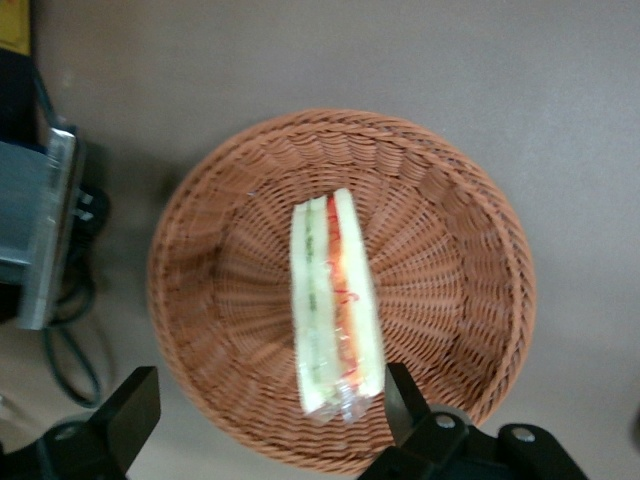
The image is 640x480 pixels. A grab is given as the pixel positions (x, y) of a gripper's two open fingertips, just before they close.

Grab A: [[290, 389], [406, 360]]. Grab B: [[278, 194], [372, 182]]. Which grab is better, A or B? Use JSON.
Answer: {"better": "A", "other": "slips"}

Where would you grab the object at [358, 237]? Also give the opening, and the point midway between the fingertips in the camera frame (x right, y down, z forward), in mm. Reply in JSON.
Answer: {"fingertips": [[274, 331], [403, 322]], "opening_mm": 83, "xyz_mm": [10, 52, 247]}

